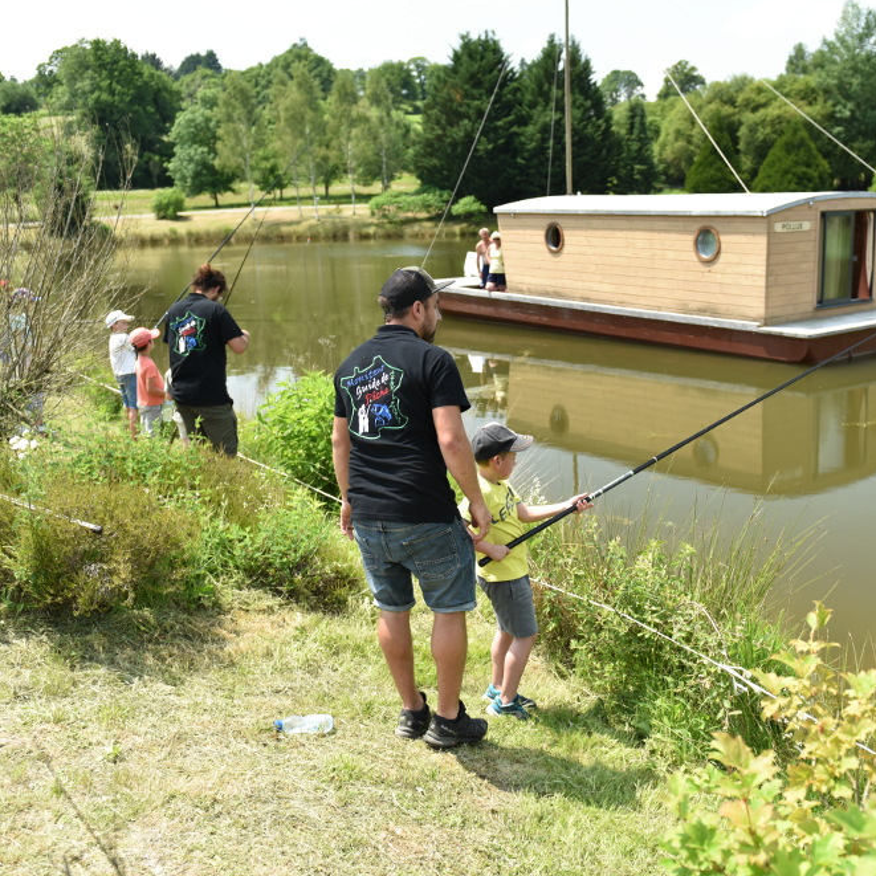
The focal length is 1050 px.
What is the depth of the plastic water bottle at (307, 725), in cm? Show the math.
Edge pixels: (273, 724), (334, 723)
True size ~ 22.8 cm
Apparent size = sqrt((334 - 273)**2 + (724 - 723)**2) = 61 px
Distance = focal length * true size / apparent size = 1050 * 22.8 / 61 = 392.5 cm
